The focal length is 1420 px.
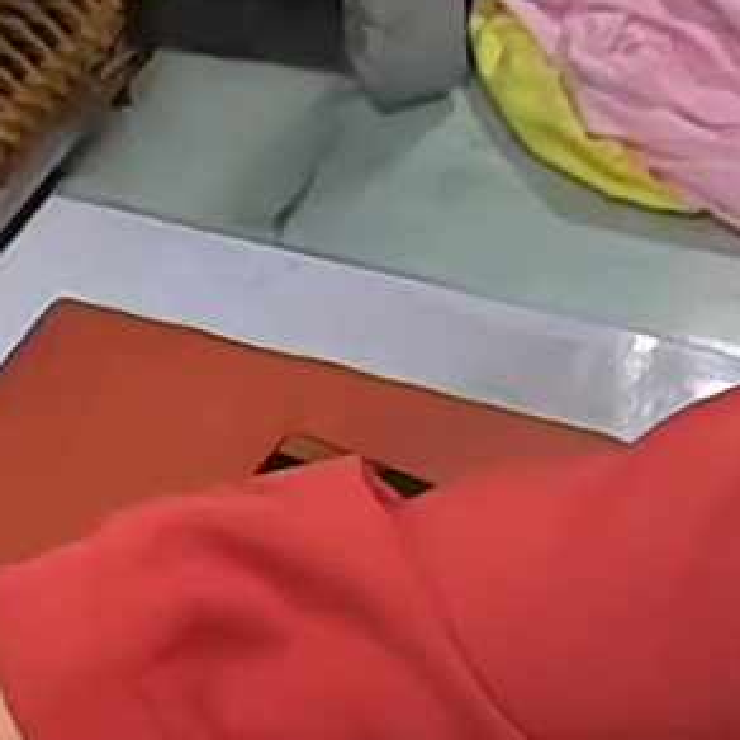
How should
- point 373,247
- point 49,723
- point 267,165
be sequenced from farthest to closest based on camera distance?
point 267,165, point 373,247, point 49,723

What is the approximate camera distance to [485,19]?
0.78 meters

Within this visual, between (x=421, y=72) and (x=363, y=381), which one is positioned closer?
(x=363, y=381)

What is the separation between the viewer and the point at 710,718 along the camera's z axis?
0.25 m

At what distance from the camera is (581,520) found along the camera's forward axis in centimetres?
26.4

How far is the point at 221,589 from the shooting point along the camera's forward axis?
0.908 ft

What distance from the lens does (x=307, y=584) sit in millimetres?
277

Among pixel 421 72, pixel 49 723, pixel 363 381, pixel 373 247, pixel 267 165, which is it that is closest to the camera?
pixel 49 723

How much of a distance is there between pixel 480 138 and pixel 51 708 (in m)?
0.50

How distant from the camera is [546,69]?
2.440ft

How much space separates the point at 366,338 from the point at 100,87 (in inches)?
7.81

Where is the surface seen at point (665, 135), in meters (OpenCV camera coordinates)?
(0.141, -0.112, 0.688)

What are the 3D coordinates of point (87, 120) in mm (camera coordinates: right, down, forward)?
(-140, -123, 727)

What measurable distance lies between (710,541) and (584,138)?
464mm

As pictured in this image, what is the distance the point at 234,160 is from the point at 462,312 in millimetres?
249

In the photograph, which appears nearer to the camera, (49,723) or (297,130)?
(49,723)

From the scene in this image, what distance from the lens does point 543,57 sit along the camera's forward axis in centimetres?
74.8

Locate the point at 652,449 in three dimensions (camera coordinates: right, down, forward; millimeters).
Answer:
(55, 15, 273)

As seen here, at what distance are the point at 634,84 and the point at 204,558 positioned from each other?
1.625 ft

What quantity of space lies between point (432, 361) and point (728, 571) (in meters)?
0.39

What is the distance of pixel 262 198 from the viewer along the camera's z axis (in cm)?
84.5

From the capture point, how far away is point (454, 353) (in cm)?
63.4

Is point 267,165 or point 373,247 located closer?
point 373,247
